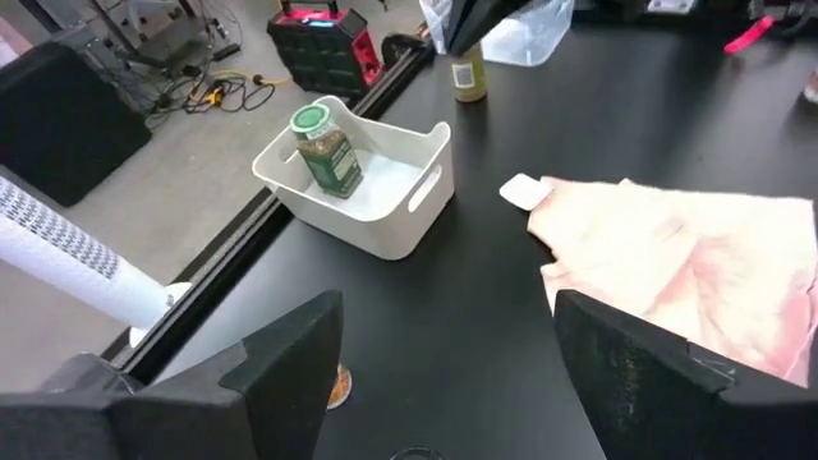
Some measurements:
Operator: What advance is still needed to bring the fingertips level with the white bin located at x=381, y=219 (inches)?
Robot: 10.0 inches
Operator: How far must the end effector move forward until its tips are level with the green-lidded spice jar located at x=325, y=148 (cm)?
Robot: 34.8 centimetres
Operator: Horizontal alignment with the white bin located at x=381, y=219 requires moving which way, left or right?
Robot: left
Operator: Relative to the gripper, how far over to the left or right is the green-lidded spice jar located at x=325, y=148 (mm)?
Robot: 104 millimetres left
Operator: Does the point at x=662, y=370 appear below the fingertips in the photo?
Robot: yes
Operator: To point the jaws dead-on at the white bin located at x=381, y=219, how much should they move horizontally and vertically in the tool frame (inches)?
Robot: 1.5 inches left and 2.3 inches down
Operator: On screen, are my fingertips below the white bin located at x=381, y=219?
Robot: yes
